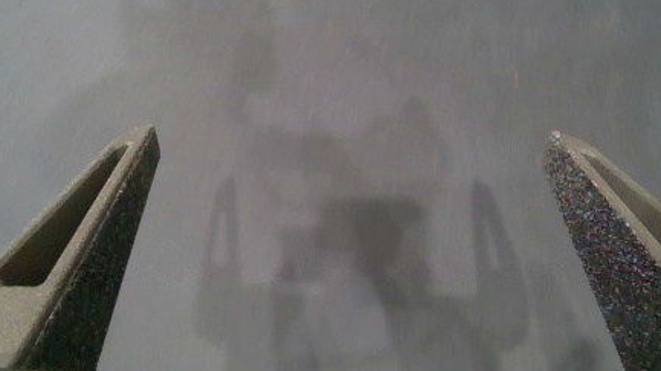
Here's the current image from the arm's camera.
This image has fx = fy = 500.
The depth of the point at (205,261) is 205 millimeters.
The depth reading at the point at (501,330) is 204 millimeters.
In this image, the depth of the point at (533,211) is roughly 207 millimeters.
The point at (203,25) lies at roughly 210 millimeters from the camera.
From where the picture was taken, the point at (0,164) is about 206 millimeters away.
